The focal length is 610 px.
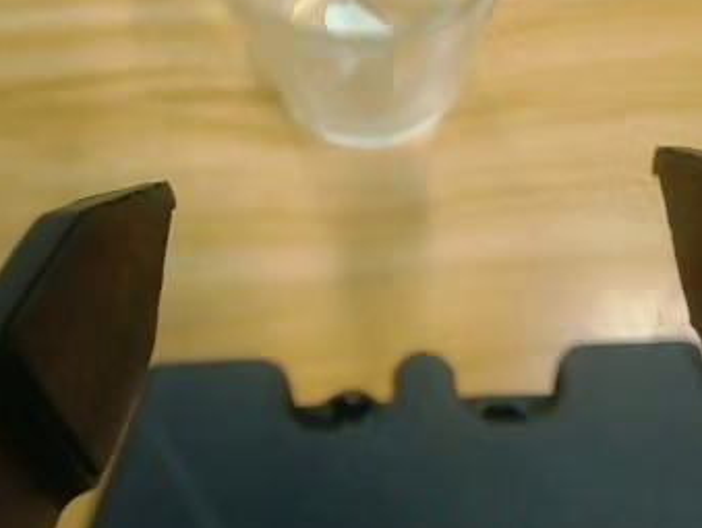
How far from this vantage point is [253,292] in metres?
0.20

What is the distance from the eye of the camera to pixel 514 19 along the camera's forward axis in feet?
0.66

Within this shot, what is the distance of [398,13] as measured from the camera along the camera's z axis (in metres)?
0.20

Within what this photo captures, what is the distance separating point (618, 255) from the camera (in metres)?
0.19

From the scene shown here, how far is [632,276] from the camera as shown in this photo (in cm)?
19.3

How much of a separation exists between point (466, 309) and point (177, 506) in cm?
15.3

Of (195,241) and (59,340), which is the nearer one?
(59,340)

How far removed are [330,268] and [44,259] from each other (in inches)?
4.57

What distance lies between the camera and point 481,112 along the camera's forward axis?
0.20 meters

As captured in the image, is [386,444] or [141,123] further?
[141,123]

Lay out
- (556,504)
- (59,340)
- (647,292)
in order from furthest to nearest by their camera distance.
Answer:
(647,292), (59,340), (556,504)

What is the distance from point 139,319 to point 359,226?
0.10 metres

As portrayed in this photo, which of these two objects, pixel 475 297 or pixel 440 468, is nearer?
pixel 440 468

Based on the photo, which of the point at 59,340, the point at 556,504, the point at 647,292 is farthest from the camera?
the point at 647,292

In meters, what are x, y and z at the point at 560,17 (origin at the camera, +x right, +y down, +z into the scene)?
(0.072, -0.085, 0.201)

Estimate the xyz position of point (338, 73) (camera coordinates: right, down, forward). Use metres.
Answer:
(-0.003, -0.046, 0.147)

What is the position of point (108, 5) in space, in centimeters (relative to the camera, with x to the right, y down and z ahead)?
(-8.0, -8.6, 20.7)

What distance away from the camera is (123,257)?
0.339ft

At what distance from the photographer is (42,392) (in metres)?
0.08

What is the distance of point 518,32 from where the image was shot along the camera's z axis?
201 millimetres

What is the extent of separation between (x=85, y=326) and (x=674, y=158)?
10.1cm

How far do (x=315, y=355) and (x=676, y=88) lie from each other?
15.0 centimetres

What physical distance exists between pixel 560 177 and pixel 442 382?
158 millimetres
